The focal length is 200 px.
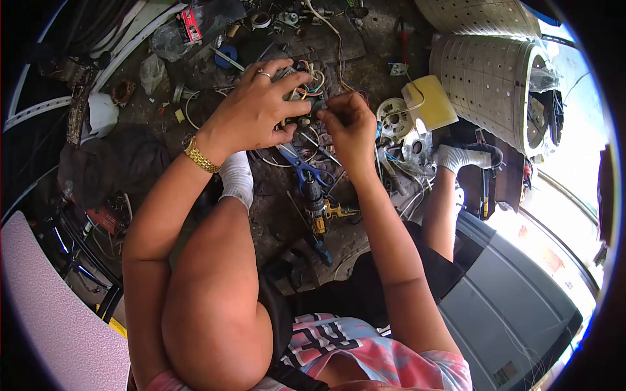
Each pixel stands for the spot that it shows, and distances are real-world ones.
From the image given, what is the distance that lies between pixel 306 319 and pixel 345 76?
55.7 centimetres

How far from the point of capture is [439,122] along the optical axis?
0.387m

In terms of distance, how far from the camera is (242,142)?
0.234 metres

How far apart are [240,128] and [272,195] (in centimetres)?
34.2

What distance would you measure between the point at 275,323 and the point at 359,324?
0.430 feet

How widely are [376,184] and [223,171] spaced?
35.4cm

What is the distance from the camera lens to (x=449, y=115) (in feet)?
1.230

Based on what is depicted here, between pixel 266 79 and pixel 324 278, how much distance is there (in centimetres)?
72.4

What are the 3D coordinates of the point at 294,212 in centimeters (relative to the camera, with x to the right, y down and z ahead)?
(-3.3, 4.7, 58.4)

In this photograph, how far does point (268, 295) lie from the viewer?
24.8 centimetres

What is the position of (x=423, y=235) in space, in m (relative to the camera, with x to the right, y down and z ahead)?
(0.305, 0.102, 0.448)

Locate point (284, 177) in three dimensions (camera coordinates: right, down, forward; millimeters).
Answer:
(-56, -49, 533)

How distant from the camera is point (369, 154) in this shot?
263 mm

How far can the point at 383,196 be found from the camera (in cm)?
27.6

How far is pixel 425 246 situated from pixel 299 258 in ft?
1.287

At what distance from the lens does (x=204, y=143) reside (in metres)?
0.212

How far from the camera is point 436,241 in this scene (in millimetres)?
405

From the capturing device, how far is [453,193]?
470 millimetres
